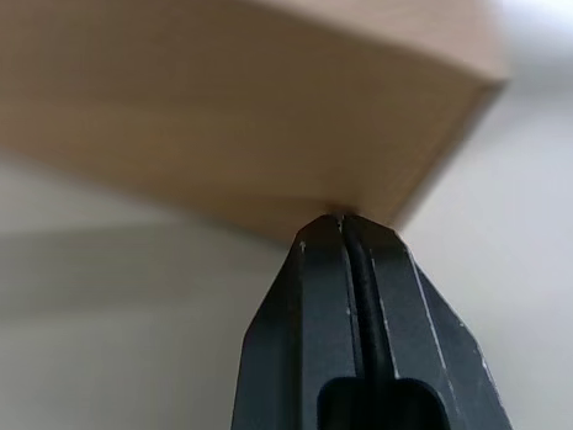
Question: I'd like the distance from the camera to the surface at (85, 203).
Answer: The surface at (85, 203) has a depth from the camera of 10.1 centimeters.

Question: Nearer to camera: the surface at (270, 207), or the surface at (429, 63)?
Answer: Of the two, the surface at (270, 207) and the surface at (429, 63), the one nearest the camera is the surface at (429, 63).

Question: What distance separates the surface at (409, 85) from the camera?
Answer: The camera depth at the surface at (409, 85) is 6.8 centimeters.

Question: depth from camera for the surface at (306, 283)
Answer: The distance between the lens and the surface at (306, 283) is 6.8 centimeters.

Question: Let me know the depth of the surface at (237, 256).
Answer: The range from the camera to the surface at (237, 256) is 9.9 centimeters.

Question: Along the viewing direction, how far away is the surface at (361, 344)?
Answer: The distance from the camera to the surface at (361, 344) is 6.4 centimeters.

Question: How far apart, point to point, are the surface at (85, 203) and the surface at (361, 344)?
Answer: The vector from the surface at (85, 203) to the surface at (361, 344) has a length of 6.6 centimeters.

